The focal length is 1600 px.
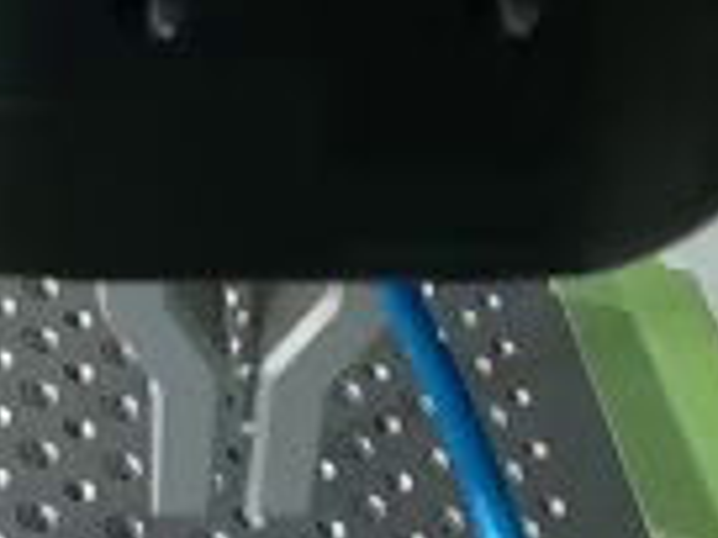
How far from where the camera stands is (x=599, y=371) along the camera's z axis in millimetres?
458

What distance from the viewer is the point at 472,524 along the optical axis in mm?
389

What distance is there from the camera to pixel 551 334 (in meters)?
0.464

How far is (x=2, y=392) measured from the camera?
1.209ft

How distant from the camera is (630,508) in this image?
16.34 inches

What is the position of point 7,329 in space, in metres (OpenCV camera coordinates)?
(-0.086, 0.014, 0.387)

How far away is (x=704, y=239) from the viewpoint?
540mm

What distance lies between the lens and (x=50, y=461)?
1.180ft

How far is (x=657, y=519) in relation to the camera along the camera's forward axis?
0.416 meters

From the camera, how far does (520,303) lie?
1.547 feet
